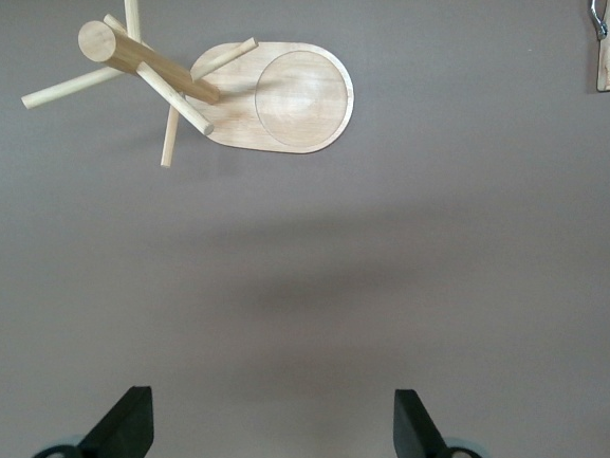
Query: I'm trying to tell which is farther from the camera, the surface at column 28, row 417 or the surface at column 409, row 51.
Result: Probably the surface at column 28, row 417.
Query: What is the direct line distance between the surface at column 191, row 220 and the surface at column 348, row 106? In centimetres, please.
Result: It comes to 26.3 cm.
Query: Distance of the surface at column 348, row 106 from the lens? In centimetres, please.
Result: Roughly 52.9 cm from the viewpoint.
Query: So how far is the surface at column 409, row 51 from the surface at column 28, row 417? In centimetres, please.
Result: About 79.9 cm apart.
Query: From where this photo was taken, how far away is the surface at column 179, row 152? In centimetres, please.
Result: Close to 55.7 cm.
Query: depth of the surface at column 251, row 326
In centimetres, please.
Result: About 60.6 cm from the camera.
